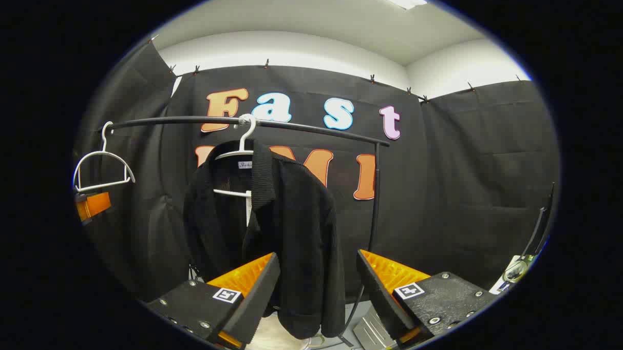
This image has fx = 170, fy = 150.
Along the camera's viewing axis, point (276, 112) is 93 cm out.
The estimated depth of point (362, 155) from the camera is 103 cm.
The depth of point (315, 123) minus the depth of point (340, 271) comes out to 70 cm.
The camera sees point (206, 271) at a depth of 32 cm.
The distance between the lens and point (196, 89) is 77 cm.
